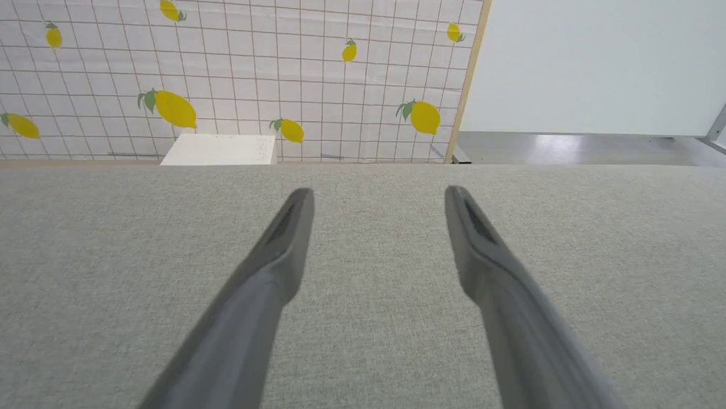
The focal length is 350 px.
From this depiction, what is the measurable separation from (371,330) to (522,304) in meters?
0.145

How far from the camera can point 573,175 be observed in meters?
0.393

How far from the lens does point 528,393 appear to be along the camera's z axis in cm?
6.3

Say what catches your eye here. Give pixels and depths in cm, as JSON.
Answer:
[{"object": "lemon-print grid wall", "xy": [198, 39], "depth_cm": 68.6}]

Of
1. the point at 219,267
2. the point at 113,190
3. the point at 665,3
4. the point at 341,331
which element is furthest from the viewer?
the point at 665,3

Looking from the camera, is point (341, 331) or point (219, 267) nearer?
point (341, 331)

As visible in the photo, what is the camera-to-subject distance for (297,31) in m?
0.703

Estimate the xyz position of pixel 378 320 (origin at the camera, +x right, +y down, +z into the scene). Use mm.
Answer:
(9, 69, 212)

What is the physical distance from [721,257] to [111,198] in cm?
52.9

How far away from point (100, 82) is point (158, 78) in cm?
12.5

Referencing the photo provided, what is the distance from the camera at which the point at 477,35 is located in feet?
2.483

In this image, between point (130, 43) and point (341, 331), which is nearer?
point (341, 331)

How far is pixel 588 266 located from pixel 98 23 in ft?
2.945

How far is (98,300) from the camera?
0.207 m

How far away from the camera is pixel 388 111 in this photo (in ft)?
2.793

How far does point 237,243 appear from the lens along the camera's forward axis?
0.829 ft

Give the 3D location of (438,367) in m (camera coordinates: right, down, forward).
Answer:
(0.041, 0.088, 0.192)

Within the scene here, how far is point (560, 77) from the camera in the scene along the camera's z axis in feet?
3.426
